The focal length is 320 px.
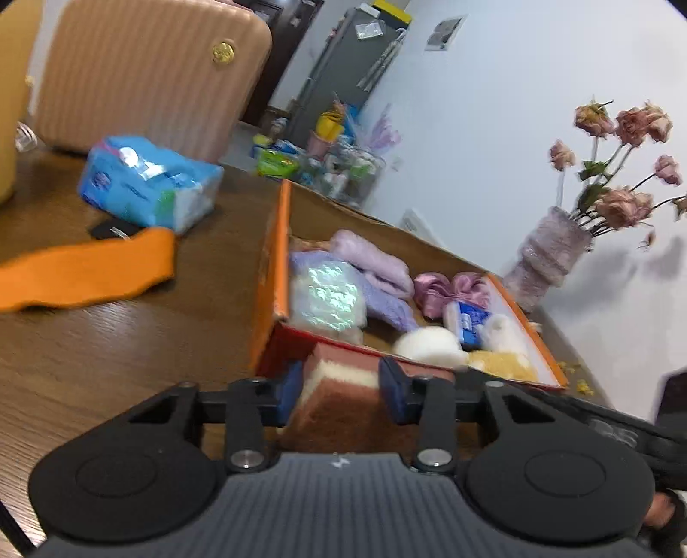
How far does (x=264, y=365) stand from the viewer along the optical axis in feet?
0.58

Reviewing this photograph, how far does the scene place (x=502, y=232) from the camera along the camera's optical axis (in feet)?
3.33

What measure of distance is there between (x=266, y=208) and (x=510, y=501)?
424 millimetres

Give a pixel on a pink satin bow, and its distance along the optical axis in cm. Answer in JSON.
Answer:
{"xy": [451, 288], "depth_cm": 39.8}

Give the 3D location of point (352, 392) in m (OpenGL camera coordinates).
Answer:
(0.005, -0.051, -0.148)

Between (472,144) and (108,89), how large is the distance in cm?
137.1

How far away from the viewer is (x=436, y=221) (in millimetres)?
1362

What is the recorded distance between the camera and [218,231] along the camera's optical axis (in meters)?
0.32

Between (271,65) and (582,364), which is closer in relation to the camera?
(582,364)

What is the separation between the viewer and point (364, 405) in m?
0.15

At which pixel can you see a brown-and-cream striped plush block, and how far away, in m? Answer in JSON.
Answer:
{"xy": [344, 404], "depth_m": 0.148}

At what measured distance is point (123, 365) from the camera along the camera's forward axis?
6.29 inches

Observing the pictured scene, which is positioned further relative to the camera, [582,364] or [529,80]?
[529,80]

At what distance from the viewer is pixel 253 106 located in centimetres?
377.8

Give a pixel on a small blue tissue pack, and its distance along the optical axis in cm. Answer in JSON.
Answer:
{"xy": [470, 320], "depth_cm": 36.0}

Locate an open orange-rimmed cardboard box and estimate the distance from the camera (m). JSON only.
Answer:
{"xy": [275, 258], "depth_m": 0.207}

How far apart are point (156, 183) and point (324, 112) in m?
2.72

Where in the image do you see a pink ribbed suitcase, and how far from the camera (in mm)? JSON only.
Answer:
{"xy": [150, 77], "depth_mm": 258}

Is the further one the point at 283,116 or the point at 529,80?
the point at 283,116

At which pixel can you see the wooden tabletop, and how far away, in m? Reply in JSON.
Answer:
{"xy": [129, 335], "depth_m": 0.178}

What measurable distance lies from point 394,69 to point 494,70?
135.4 centimetres

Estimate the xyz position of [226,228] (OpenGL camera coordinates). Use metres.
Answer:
(-0.129, 0.064, -0.335)

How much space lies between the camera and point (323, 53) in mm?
2318
